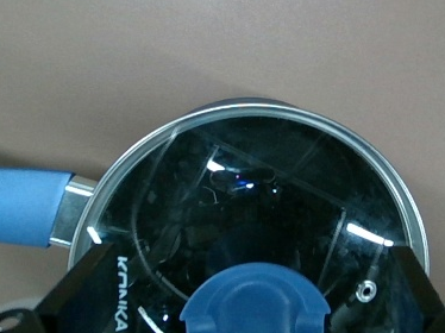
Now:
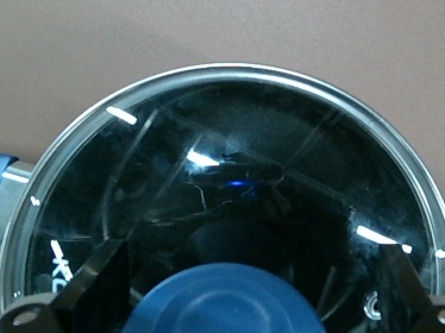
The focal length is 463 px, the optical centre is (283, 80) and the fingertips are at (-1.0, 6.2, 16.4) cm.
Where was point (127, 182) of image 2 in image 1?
[161, 188]
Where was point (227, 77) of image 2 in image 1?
[248, 114]
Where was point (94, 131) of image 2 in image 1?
[143, 156]
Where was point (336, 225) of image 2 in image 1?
[334, 227]
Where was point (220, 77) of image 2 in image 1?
[242, 114]
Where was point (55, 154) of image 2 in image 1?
[113, 174]
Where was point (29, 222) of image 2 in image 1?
[91, 226]
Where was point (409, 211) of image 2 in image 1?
[392, 218]
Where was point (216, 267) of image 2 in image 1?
[249, 265]
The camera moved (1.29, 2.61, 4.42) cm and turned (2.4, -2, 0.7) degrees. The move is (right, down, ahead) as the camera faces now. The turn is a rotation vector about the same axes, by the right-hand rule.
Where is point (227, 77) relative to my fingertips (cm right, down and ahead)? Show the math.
Match in image 1: (248, 114)
Lens distortion: small
Without the rotation = (248, 114) rotated by (-2.4, 2, -0.7) degrees = (265, 134)
Parallax in y = 134 - 77 = 57 px
Pixels from centre = 134 - 80 = 54 px
Depth = (focal length * move down - pixels from centre * move ahead) / parallax = (463 * 2.61 - 54 * 4.42) / 57 = (1208.43 - 238.68) / 57 = 969.75 / 57 = 17.0 cm
Right of the camera = (x - centre x) * depth / focal length = (227 - 283) * 17.0 / 463 = -2.1 cm
Down from the camera = (y - centre y) * depth / focal length = (77 - 80) * 17.0 / 463 = -0.1 cm
Offset = (right, down, depth) - fingertips = (-2.1, -0.1, 17.0) - (-1.0, 6.2, 16.4) = (-1.1, -6.3, 0.6) cm
Is that point where the fingertips would close? no
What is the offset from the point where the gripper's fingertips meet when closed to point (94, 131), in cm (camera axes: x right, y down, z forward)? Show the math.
Match in image 1: (143, 156)
Lens distortion: small
Without the rotation = (143, 156) rotated by (-2.4, 2, -0.7) degrees = (160, 177)
Parallax in x = 160 - 94 = 66 px
Pixels from centre = 160 - 283 = -123 px
Depth = (focal length * move right - pixels from centre * move ahead) / parallax = (463 * 1.29 - (-123) * 4.42) / 66 = (597.27 - (-543.66)) / 66 = 1140.93 / 66 = 17.3 cm
Right of the camera = (x - centre x) * depth / focal length = (94 - 283) * 17.3 / 463 = -7.1 cm
Down from the camera = (y - centre y) * depth / focal length = (131 - 80) * 17.3 / 463 = 1.9 cm
Offset = (right, down, depth) - fingertips = (-7.1, 1.9, 17.3) - (-1.0, 6.2, 16.4) = (-6.1, -4.3, 0.9) cm
Is that point where the fingertips would close? no
